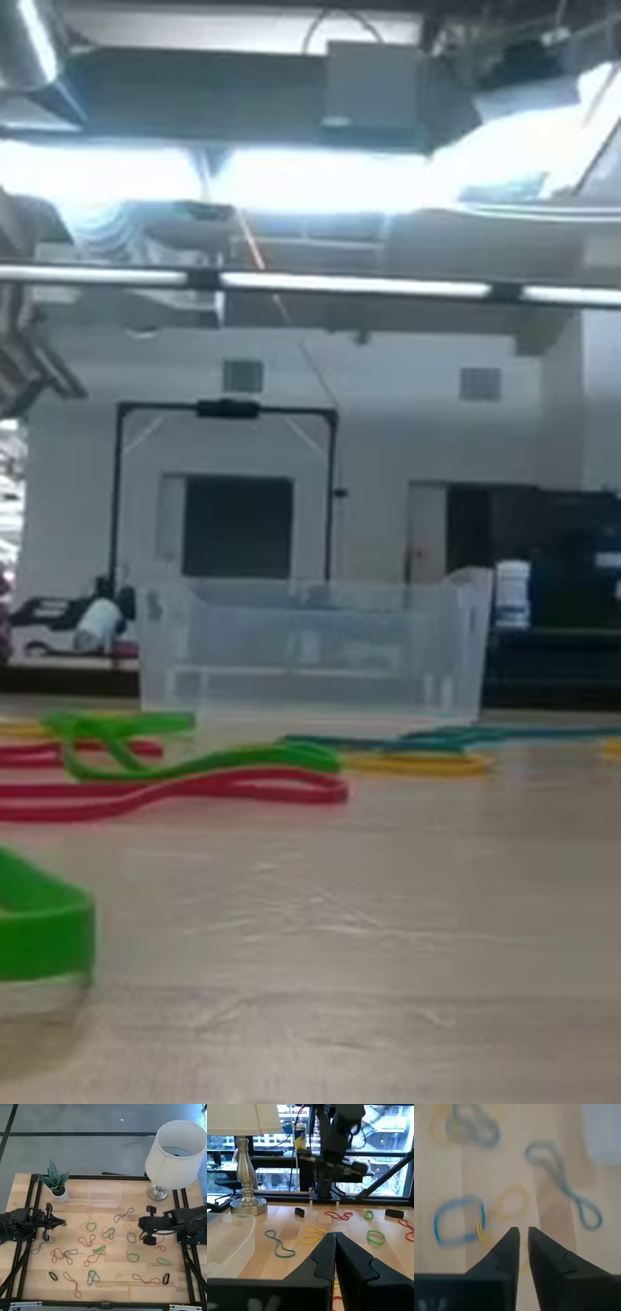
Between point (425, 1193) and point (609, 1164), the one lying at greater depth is point (609, 1164).
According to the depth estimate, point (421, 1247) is 19.2 cm from the camera.
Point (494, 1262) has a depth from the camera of 6.7 cm.
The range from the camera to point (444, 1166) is 21.4 cm.
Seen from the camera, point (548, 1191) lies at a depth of 25.0 cm.
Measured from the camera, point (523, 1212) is 23.5 cm away.
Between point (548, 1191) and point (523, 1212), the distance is 4.6 cm.
